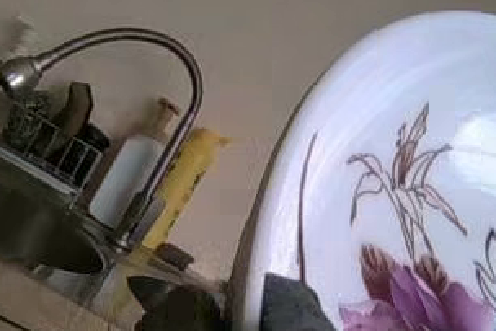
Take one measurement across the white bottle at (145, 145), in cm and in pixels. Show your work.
Physical size ≈ 18.6 cm
Endpoints: (99, 218), (172, 103)
Size in the image = sqrt((172 - 99)^2 + (218 - 103)^2) = 136 px
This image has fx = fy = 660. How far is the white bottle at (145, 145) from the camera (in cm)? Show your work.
Depth = focal length * physical size / size in the image = 660 * 18.6 / 136 = 90.3 cm
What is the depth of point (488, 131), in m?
0.16
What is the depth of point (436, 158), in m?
0.15
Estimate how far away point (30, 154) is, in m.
0.89
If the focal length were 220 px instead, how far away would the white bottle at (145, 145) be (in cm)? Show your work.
Depth = focal length * physical size / size in the image = 220 * 18.6 / 136 = 30.1 cm
